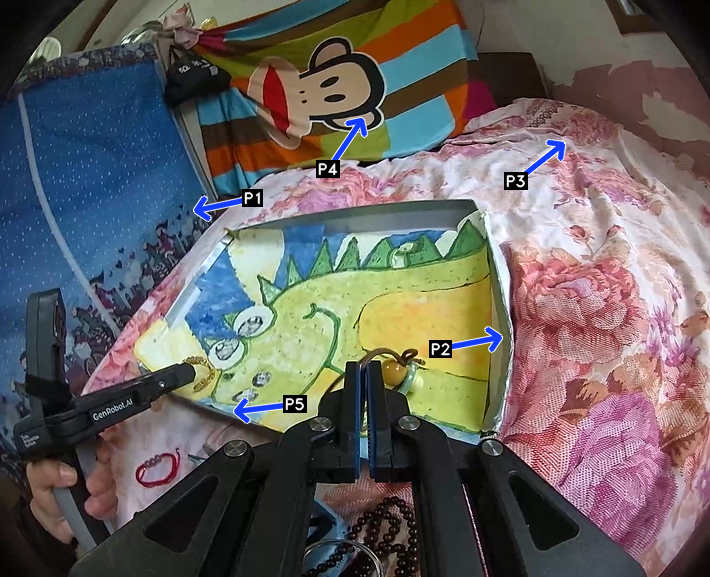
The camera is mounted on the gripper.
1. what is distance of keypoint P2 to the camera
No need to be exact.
about 16 cm
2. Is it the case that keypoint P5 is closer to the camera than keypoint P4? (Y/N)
Y
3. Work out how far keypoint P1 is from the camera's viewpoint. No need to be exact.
about 108 cm
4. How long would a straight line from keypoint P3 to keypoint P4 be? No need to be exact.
about 87 cm
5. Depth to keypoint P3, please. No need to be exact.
about 52 cm
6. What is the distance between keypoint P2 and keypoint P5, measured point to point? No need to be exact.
about 19 cm
